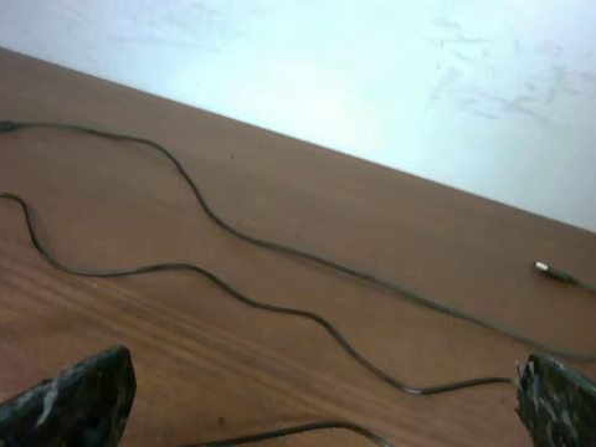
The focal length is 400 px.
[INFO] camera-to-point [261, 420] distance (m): 0.248
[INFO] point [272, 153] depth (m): 0.568
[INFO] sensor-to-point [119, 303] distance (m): 0.306
